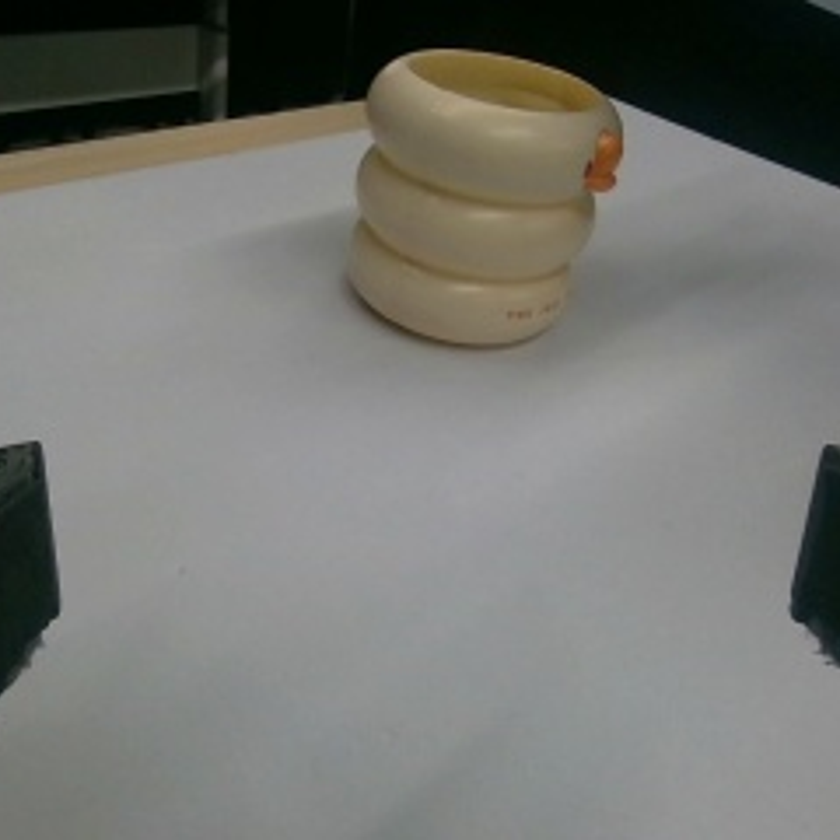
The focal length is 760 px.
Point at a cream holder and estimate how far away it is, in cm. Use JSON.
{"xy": [495, 131], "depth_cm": 27.1}
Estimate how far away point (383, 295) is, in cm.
32.3
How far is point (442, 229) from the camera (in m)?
0.293
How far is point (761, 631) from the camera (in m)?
0.234
